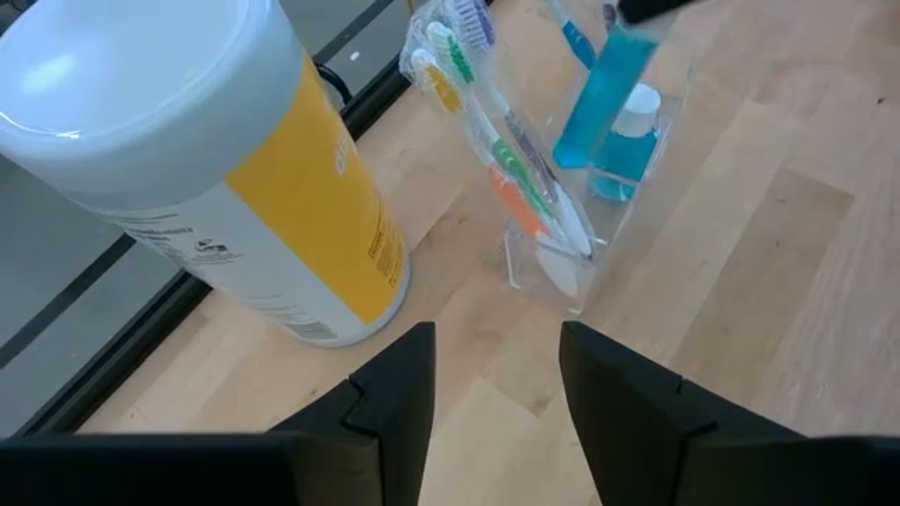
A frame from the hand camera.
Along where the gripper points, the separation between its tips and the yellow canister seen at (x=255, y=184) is 3 inches.
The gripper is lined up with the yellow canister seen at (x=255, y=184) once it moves 3 inches to the left and 1 inch up.
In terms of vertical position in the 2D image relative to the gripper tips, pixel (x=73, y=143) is further up.
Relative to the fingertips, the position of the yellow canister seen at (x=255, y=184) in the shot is higher.
